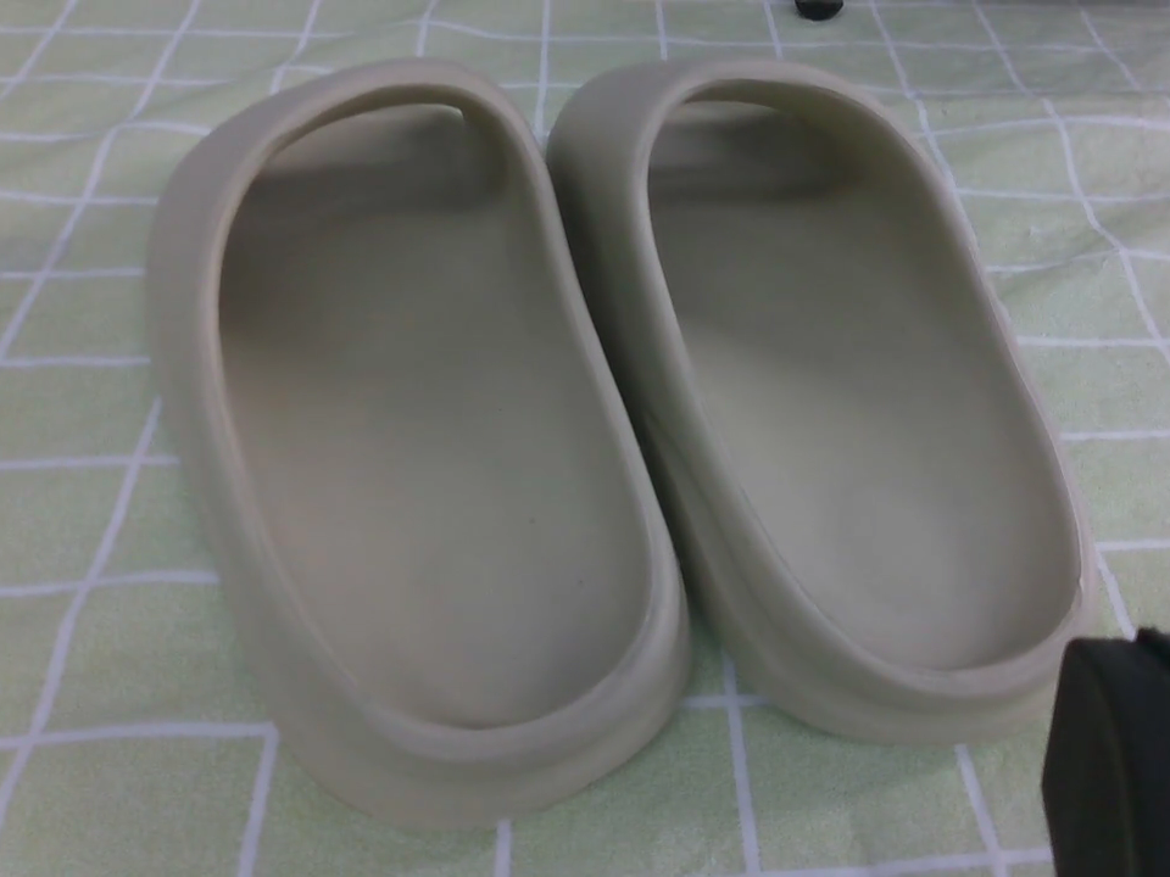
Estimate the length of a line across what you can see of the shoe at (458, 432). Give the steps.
True span ≈ 9.2 cm
Edge pixels: (200, 519), (611, 381)
Span in the image = sqrt((611 - 200)^2 + (519 - 381)^2) = 434 px
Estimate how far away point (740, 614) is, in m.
0.230
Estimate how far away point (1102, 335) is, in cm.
33.8
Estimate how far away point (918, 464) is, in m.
0.263
